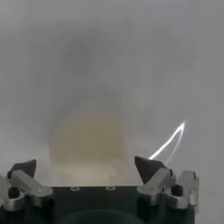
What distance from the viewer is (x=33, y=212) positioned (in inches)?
5.51

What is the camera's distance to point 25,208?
0.142 m

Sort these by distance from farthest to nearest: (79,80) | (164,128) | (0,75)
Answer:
(164,128), (79,80), (0,75)

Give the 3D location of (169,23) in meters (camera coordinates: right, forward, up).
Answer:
(0.062, 0.280, 0.097)

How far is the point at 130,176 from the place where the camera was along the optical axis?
28.2 centimetres

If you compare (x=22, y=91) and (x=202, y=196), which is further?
(x=202, y=196)

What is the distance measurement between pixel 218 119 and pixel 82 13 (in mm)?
215

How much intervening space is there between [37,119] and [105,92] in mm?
76

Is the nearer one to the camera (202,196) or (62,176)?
(62,176)

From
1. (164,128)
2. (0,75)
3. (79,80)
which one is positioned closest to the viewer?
(0,75)

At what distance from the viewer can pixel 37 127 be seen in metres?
0.236

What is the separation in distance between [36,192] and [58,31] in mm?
156

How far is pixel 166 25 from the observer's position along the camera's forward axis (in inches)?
10.97

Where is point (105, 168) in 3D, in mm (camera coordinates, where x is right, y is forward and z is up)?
(-8, 269, -60)

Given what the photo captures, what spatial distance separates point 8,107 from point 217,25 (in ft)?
0.866

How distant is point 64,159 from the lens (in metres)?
0.250

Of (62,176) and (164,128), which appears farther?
(164,128)

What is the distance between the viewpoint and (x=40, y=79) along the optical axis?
9.20 inches

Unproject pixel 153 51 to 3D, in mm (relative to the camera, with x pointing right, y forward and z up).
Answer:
(43, 277, 66)

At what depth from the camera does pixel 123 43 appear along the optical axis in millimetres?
265

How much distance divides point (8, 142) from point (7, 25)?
111mm

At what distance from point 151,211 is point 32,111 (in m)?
0.142

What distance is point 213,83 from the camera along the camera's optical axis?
12.67 inches
